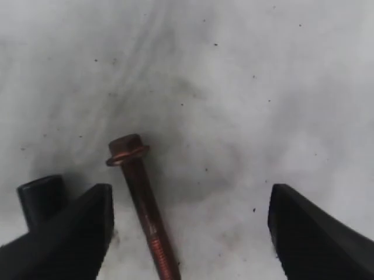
Operator: How far away does the spot at (x=229, y=154) sit from the point where this was shot (centimeters)? Just the number.
Robot: 14.7
Operator: Please tell me the depth of the loose black sleeve @ (x=40, y=195) as seen from the camera. Use centimeters. Just the number.
Robot: 12.0
Operator: How far into the scene is the rusty bolt @ (x=140, y=204), counting from the camera (centimeters)? Just the number.
Robot: 13.3
Operator: How far off is the spot at (x=172, y=161) from whoever took this picture (centimeters)? Just the number.
Robot: 14.3
